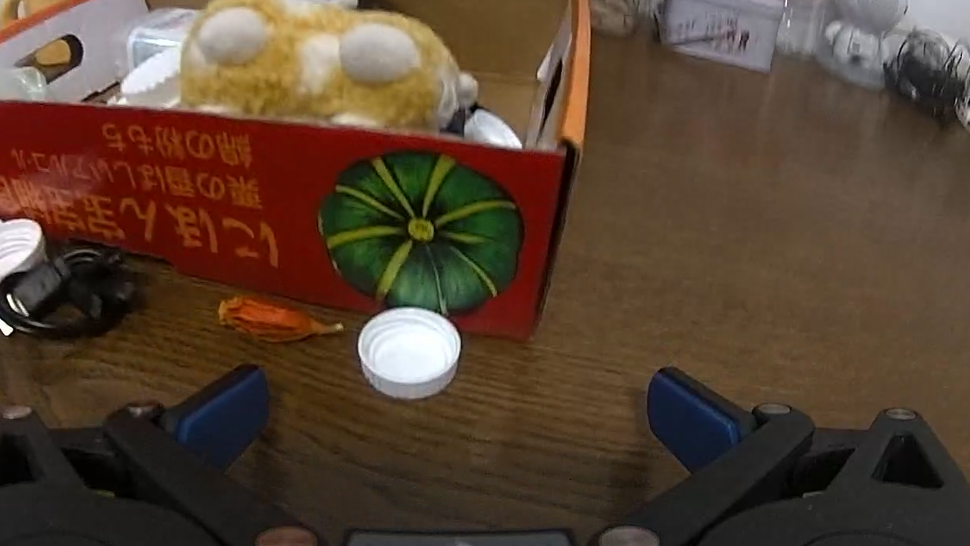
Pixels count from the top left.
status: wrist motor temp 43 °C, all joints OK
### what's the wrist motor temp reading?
43 °C

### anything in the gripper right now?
No, it's empty

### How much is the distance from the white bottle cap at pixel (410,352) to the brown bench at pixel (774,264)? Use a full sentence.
The 3D distance between the white bottle cap at pixel (410,352) and the brown bench at pixel (774,264) comes to 6.4 in.

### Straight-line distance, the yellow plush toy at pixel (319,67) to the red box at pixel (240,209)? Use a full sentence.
The vector from the yellow plush toy at pixel (319,67) to the red box at pixel (240,209) has a length of 2.0 in.

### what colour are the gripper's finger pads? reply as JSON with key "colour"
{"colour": "blue"}

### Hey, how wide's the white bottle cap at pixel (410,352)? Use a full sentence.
The physical width of the white bottle cap at pixel (410,352) comes out to 1.2 in.

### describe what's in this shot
An open gripper faces a cardboard box with a plush toy inside, with a white cap, a dried orange scrap and a black cable on the dark wood surface around it.

